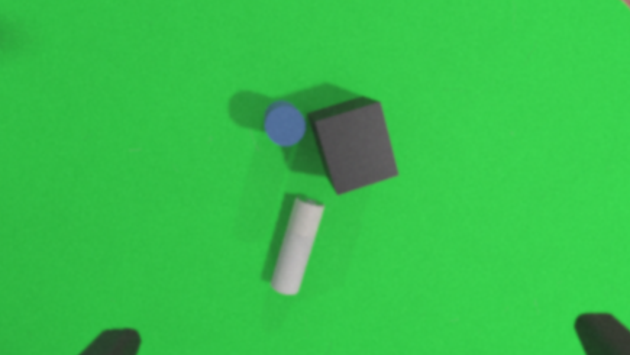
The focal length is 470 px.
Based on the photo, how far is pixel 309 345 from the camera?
379 millimetres

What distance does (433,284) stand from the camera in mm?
380

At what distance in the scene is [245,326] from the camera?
368 mm

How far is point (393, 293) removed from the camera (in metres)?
0.38

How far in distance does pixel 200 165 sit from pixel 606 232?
13.45 inches

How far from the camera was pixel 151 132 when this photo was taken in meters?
0.33

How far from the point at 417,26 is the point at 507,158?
0.410 feet

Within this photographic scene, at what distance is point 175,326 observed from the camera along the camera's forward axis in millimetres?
360

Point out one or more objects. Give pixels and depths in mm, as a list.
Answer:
- block (354, 144): 292 mm
- battery (297, 244): 334 mm
- cylinder (284, 123): 294 mm

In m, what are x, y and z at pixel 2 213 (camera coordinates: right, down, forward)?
(-0.204, 0.024, 0.326)

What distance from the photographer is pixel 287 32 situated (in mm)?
319

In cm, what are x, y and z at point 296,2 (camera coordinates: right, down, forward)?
(-1.2, -11.5, 31.6)

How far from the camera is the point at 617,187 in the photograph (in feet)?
1.25
